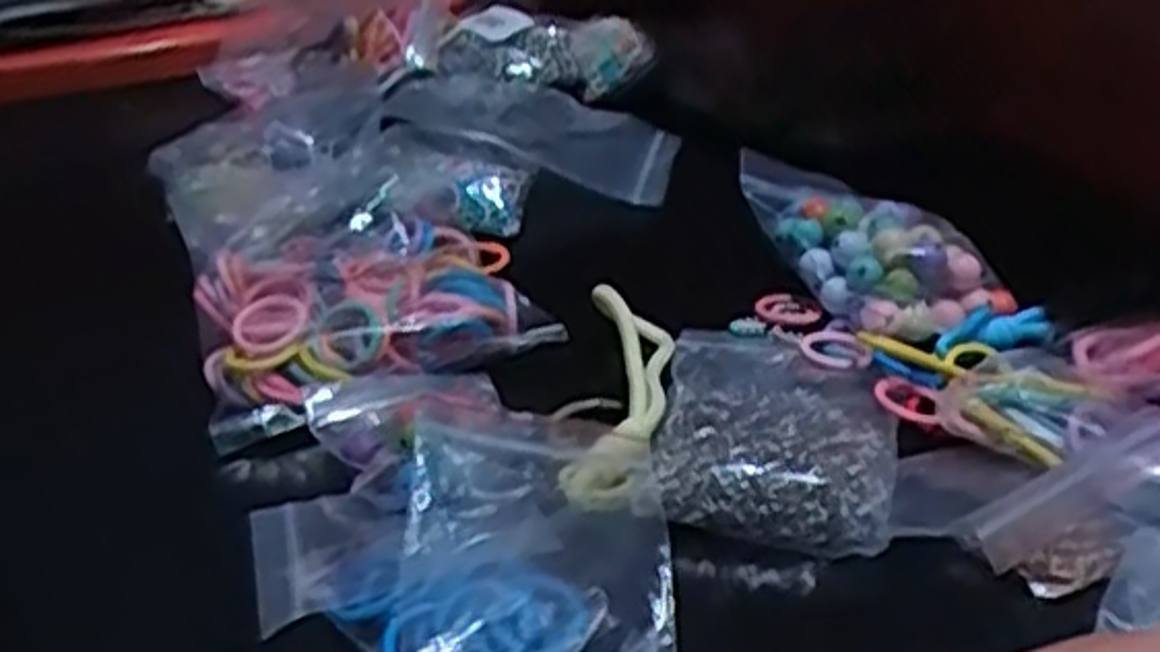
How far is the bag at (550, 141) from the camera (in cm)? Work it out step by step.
Edges: (398, 87), (671, 171)
True size ≈ 13.4 cm
Size in pixels = √((671 − 398)² + (171 − 87)²) = 286 px
Focal length ≈ 1230 px
Distance = focal length × true size / size in pixels = 1230 × 13.4 / 286 = 57.6 cm
